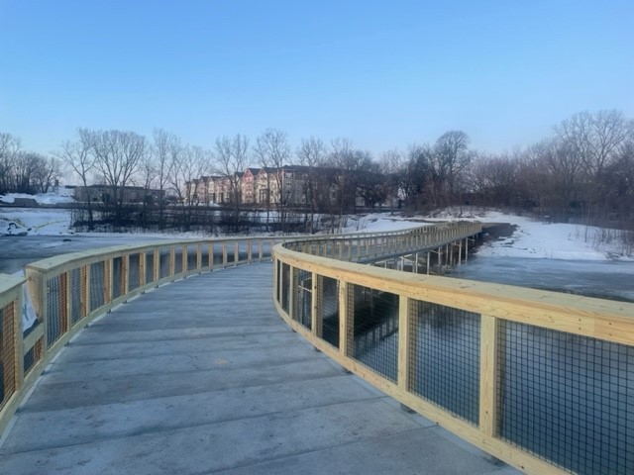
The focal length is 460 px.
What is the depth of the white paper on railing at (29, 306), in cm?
357.0
